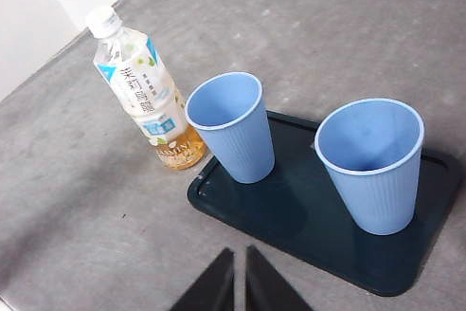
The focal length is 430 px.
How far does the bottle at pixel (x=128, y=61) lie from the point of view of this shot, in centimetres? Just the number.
42.3
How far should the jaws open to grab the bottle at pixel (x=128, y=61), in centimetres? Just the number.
6.0
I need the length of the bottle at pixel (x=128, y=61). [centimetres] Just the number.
21.1
